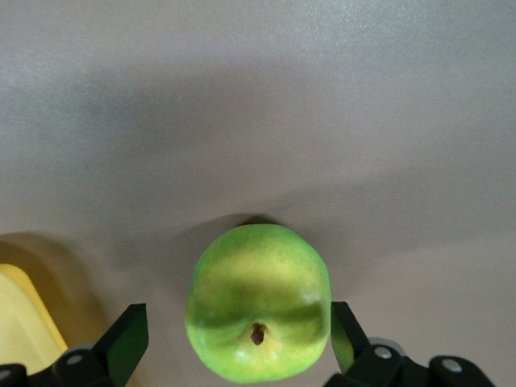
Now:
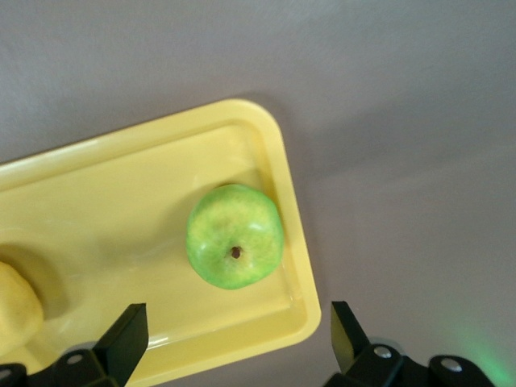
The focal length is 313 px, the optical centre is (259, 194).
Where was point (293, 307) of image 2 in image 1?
out of view
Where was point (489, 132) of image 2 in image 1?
[349, 307]
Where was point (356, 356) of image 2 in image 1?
on the gripper
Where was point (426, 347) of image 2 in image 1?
out of view
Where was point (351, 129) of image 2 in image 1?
[160, 284]
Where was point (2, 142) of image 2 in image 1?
out of view
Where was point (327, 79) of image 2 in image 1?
[118, 230]
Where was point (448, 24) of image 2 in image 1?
[273, 185]
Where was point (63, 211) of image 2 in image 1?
out of view
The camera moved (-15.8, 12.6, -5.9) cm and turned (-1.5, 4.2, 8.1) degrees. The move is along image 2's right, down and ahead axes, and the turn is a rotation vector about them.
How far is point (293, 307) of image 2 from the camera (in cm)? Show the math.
Match in image 1: out of view, so can't triangulate
Depth by eye ≈ 34.0 cm
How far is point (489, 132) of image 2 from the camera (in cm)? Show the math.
Match in image 1: (349, 307)
Lens distortion: small
Corrected for the turn = (349, 307) rotated by (1.5, -4.2, -8.1) degrees = (338, 284)
Disparity in y = 284 - 132 = 152 px
Pixels from centre = 284 - 194 = 90 px
Depth = (focal length × move down - pixels from centre × move ahead) / disparity = (313 × 12.6 - 90 × (-5.9)) / 152 = (3943.8 - (-531)) / 152 = 4474.8 / 152 = 29.4 cm
